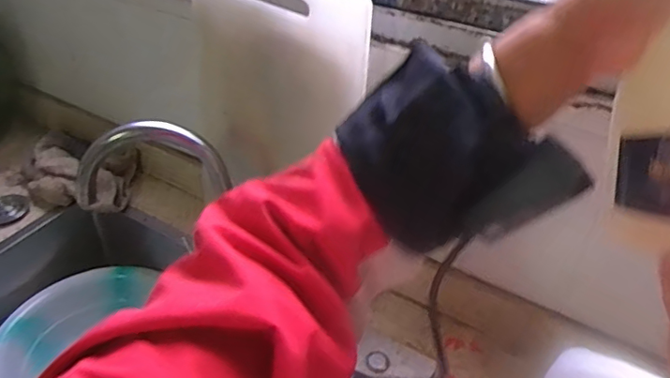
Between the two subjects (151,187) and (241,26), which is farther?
(151,187)

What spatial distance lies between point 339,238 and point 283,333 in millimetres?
64

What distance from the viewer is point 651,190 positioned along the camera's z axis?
1.064 ft

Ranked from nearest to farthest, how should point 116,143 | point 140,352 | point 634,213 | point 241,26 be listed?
point 140,352 → point 634,213 → point 116,143 → point 241,26

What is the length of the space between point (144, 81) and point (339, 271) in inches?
41.69

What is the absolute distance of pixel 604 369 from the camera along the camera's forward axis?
0.493 m

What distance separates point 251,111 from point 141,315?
610mm

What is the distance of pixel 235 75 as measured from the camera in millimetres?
826

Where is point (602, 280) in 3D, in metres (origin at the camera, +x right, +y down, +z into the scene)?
(0.336, 0.115, 0.707)

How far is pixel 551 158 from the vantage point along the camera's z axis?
29.0 cm

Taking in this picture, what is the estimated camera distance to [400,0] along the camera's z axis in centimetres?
70.2

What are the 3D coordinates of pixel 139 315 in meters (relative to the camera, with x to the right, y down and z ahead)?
(-0.091, 0.059, 0.257)

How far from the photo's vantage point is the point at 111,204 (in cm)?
101.5

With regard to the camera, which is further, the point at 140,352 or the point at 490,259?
the point at 490,259

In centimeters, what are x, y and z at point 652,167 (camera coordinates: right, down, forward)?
(18.0, -1.2, 31.8)

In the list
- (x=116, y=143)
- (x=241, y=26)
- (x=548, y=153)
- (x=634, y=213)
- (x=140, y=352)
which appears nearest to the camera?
(x=140, y=352)

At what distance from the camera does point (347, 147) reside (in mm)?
321

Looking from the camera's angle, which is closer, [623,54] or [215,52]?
[623,54]

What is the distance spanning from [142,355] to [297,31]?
0.544 metres

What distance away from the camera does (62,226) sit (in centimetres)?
100.7

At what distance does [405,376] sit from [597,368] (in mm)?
330

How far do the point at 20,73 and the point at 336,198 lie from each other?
3.688 ft

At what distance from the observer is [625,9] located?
283 millimetres
